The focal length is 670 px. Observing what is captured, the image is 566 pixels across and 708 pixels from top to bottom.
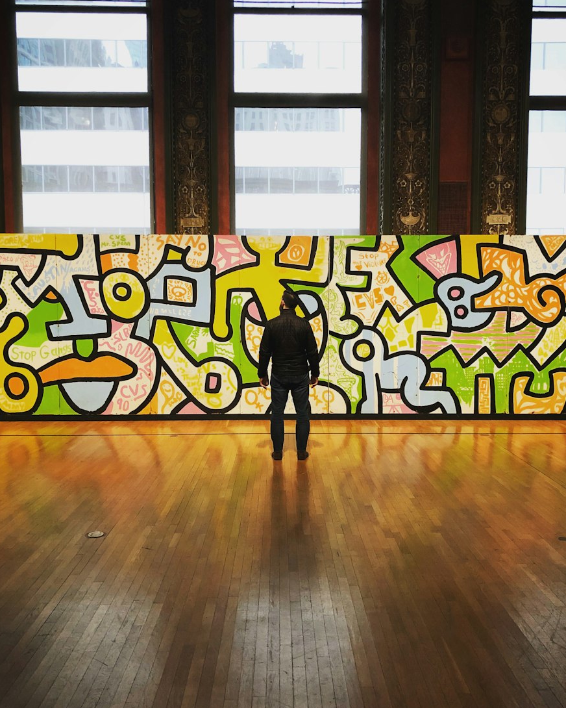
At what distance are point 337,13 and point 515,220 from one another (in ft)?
13.3

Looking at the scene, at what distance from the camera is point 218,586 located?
11.7 ft

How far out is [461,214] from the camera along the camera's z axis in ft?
32.4

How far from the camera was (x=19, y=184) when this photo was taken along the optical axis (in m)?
10.0

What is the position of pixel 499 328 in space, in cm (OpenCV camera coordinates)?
(276, -32, 853)

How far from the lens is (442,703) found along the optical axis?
2501 millimetres

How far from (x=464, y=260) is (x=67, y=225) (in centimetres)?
582

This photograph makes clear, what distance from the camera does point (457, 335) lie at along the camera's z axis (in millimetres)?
8551

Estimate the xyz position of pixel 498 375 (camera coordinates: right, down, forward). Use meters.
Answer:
(2.77, 0.28, 8.58)

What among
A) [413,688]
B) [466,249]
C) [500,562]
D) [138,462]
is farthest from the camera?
[466,249]

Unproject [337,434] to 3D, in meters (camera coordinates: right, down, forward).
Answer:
(0.63, 0.92, 7.65)

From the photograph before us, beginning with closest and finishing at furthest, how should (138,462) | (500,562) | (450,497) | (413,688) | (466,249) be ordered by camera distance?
(413,688), (500,562), (450,497), (138,462), (466,249)

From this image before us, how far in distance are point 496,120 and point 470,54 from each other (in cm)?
103

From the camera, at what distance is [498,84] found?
979 centimetres

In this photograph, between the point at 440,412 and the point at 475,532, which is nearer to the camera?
the point at 475,532

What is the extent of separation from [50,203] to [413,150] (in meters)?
5.43

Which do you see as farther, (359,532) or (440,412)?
(440,412)

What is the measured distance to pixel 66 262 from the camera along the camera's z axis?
27.8 feet

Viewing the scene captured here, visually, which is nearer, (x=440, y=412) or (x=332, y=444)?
(x=332, y=444)

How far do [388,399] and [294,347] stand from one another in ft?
9.11

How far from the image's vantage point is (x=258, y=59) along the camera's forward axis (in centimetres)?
996

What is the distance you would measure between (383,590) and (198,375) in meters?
5.42

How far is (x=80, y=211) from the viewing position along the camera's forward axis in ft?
33.1
